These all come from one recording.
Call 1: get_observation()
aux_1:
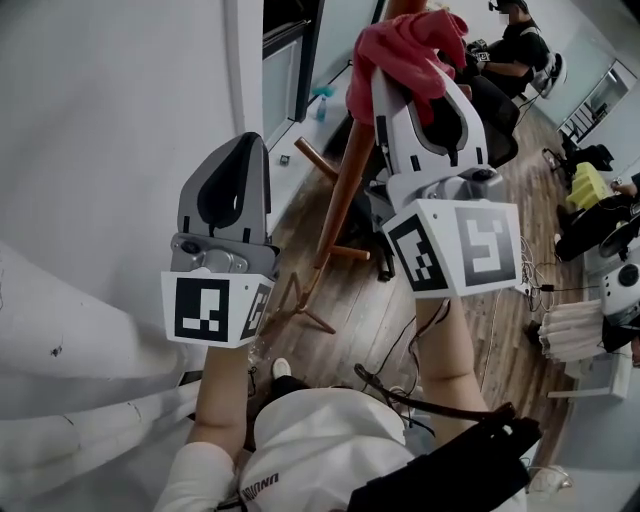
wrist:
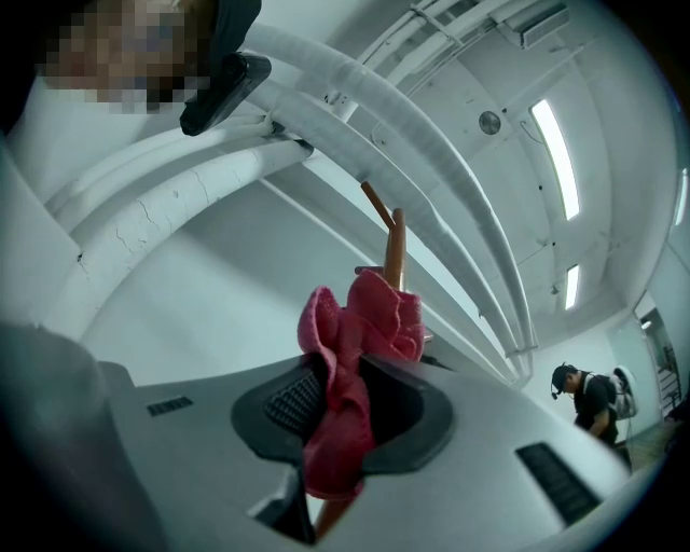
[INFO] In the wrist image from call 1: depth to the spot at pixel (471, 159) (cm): 115.0
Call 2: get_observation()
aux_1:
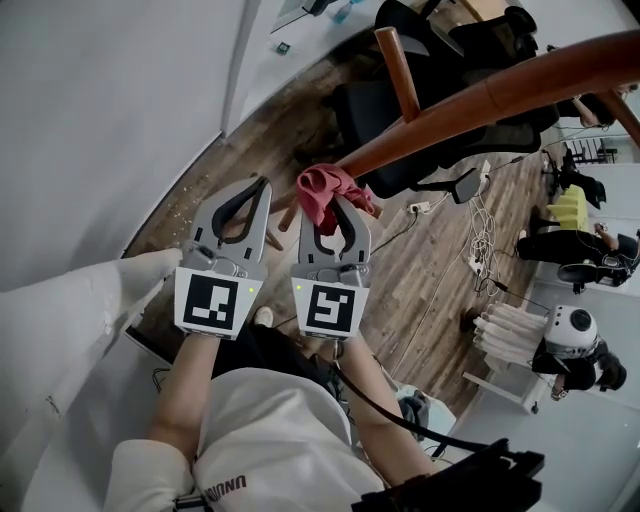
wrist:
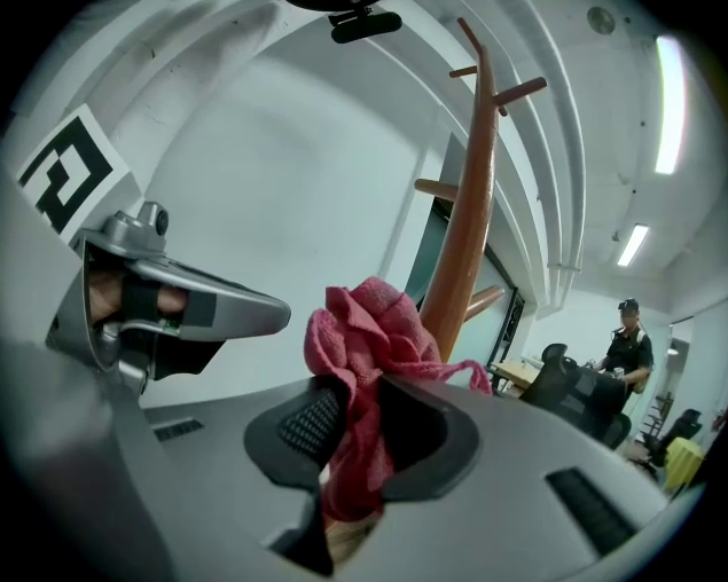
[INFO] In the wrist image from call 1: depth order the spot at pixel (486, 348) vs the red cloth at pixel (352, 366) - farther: spot at pixel (486, 348)
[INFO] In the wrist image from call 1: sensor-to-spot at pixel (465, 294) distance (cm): 102.4
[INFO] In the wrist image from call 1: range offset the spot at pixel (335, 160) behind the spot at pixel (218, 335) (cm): 16.4
